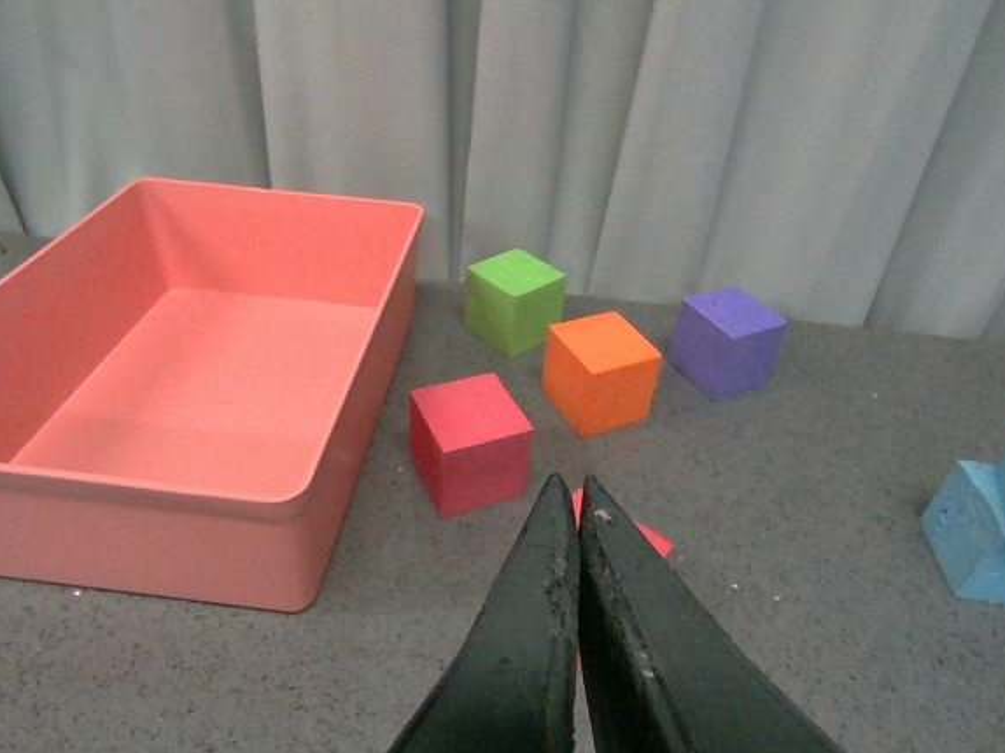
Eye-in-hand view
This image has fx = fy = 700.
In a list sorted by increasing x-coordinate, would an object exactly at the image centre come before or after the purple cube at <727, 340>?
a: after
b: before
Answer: b: before
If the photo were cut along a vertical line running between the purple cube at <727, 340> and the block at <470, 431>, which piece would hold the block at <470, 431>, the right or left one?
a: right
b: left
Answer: b: left
